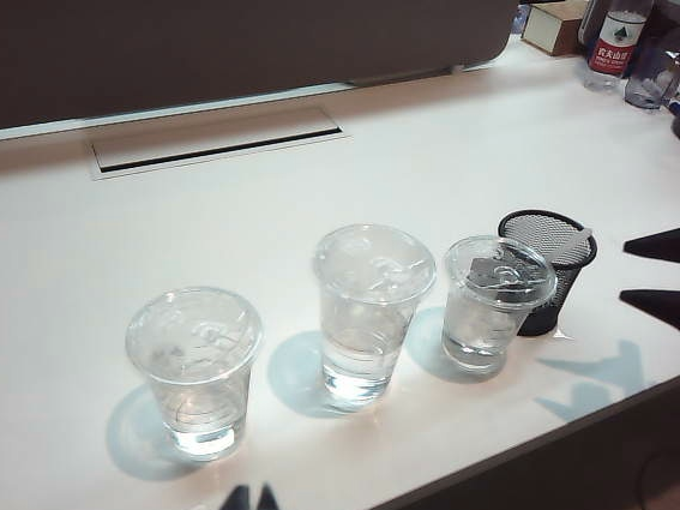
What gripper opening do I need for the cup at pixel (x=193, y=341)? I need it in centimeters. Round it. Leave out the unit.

8

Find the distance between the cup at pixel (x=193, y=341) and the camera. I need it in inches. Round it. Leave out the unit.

15

